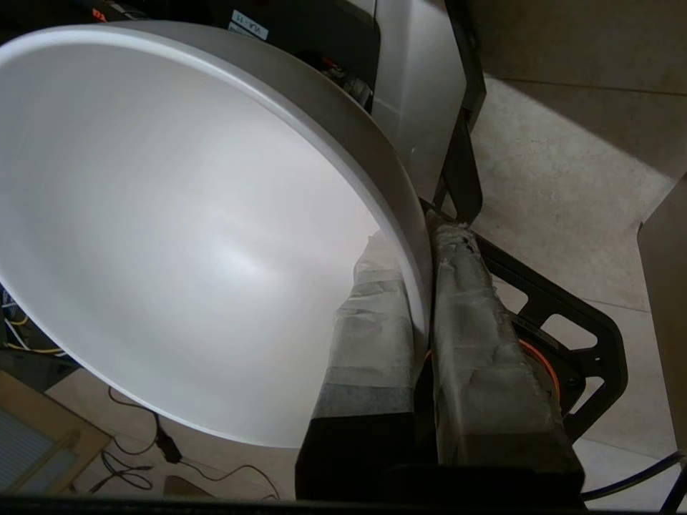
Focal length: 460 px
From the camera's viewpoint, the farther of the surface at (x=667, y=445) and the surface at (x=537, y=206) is the surface at (x=667, y=445).
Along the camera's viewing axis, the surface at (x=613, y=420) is 33.8 in out.
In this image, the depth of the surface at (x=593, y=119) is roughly 23.8 in.
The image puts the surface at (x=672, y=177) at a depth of 23.5 in.
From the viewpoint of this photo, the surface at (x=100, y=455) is 73.1 in away.
